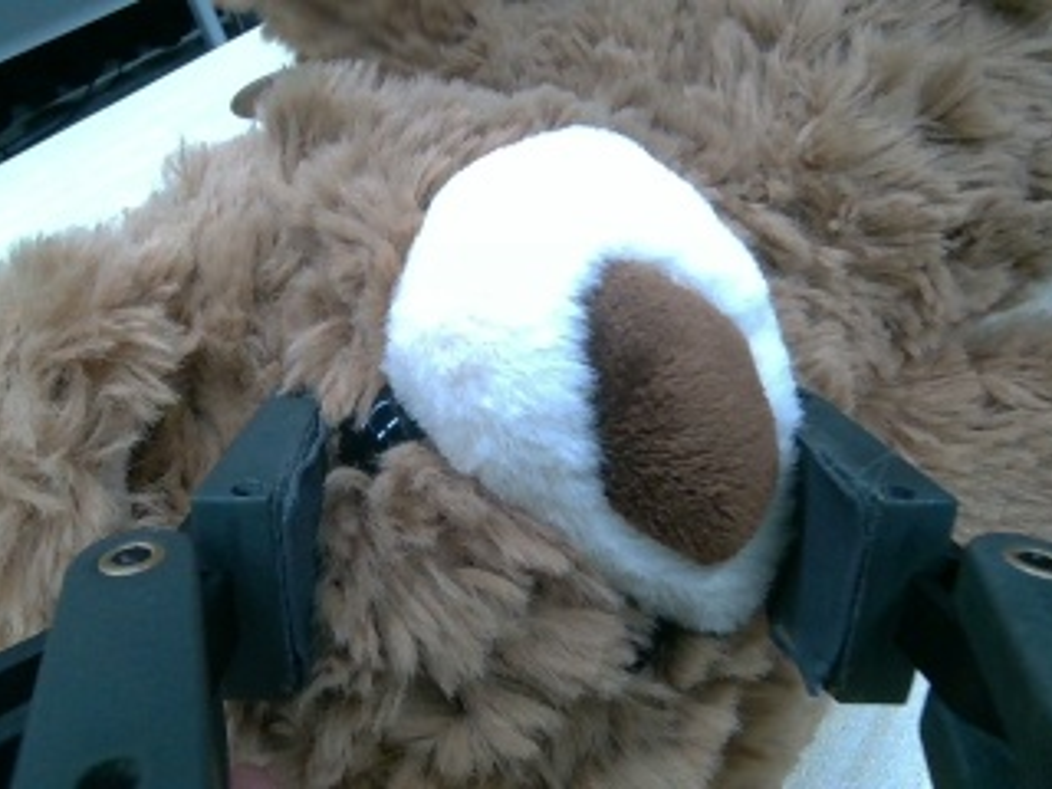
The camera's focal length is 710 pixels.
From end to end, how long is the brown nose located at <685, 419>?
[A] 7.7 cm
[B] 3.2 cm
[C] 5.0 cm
B
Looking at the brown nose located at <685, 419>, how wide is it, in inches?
0.8 in.
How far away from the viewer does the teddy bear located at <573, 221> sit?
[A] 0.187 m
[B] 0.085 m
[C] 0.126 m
B
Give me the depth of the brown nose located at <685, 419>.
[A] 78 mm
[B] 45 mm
A
